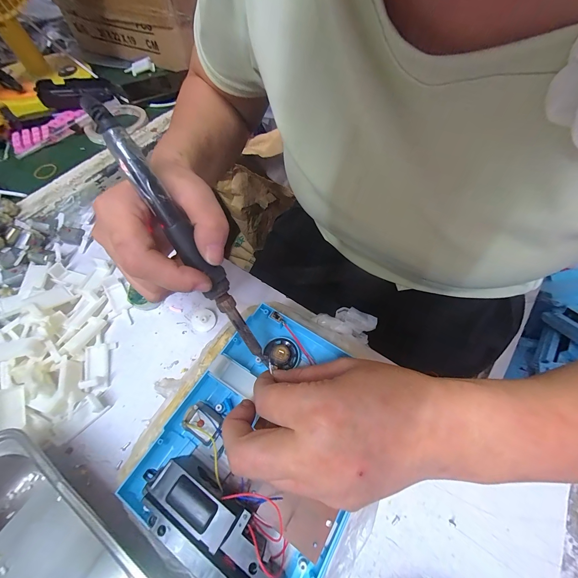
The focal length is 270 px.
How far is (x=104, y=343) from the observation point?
0.259m

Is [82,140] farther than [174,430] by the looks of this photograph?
Yes

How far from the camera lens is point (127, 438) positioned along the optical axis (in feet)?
0.737

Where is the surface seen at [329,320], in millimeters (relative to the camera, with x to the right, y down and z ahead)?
(36, 28, 241)

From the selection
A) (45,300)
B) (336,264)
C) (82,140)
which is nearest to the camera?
(45,300)

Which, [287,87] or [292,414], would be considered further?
[287,87]

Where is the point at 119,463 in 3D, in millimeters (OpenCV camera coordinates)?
(-137, 142, 215)

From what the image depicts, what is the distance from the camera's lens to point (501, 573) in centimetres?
18.1

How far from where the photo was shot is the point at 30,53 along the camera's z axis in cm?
49.0

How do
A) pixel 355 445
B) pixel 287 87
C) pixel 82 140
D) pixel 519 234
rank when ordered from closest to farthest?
pixel 355 445 < pixel 519 234 < pixel 287 87 < pixel 82 140

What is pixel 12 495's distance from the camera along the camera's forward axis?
20.2cm

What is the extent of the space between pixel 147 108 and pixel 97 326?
1.356 feet

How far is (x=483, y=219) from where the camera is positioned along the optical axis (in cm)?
17.9

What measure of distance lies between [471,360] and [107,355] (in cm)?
44.4

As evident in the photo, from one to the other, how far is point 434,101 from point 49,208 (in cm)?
43.1

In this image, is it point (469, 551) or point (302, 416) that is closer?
point (302, 416)

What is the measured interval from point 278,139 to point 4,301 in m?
0.588

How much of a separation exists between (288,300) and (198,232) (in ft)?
0.456

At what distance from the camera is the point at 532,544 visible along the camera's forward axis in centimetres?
18.8

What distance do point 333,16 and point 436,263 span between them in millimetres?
178

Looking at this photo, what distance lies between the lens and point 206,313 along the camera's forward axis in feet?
0.892

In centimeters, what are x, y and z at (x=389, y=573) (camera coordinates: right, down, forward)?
(6.9, 19.6, 18.3)

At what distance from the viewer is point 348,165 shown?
0.676 ft
